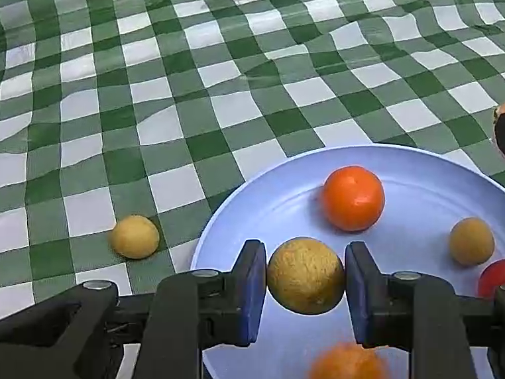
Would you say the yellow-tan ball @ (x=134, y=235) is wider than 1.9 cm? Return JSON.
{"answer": true}
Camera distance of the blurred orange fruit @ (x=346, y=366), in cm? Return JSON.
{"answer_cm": 19.5}
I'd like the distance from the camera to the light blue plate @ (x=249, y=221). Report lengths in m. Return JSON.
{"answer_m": 0.280}
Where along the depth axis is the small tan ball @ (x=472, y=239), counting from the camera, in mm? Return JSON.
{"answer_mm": 261}
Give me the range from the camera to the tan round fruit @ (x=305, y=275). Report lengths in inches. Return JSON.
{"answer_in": 5.4}
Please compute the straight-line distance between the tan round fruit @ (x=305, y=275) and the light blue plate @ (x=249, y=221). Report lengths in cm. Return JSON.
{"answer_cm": 14.7}
